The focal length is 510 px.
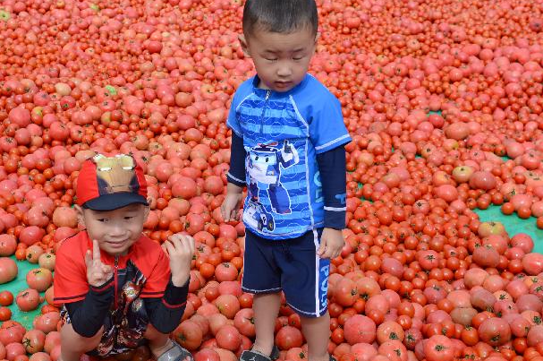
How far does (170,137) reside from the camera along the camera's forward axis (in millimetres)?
6037

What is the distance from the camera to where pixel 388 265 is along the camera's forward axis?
4431mm

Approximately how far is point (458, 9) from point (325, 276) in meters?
7.33

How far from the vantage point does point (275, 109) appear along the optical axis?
274cm

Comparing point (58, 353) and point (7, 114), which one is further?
point (7, 114)

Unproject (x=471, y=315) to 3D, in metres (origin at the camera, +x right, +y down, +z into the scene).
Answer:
(1.50, 1.02, 3.92)

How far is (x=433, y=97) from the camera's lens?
7013 millimetres

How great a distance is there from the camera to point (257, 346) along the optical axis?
359 centimetres

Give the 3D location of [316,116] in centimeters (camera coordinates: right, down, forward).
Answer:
(23, -33, 268)

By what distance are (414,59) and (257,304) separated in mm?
5441

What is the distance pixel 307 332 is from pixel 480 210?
2.87m

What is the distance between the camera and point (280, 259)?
3.10 meters

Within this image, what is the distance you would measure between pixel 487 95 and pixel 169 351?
5.55 metres

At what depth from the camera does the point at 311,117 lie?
269cm

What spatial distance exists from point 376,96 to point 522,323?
12.9 feet

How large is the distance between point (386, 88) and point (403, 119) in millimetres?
882

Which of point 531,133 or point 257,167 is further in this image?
point 531,133

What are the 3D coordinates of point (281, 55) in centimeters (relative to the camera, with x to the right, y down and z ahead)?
(4, -60, 251)

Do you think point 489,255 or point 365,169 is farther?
point 365,169

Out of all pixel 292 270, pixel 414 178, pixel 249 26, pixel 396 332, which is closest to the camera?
pixel 249 26

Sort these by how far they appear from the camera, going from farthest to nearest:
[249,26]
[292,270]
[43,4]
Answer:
[43,4], [292,270], [249,26]

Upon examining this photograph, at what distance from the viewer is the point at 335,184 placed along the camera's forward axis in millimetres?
2794

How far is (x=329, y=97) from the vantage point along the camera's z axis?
8.96ft
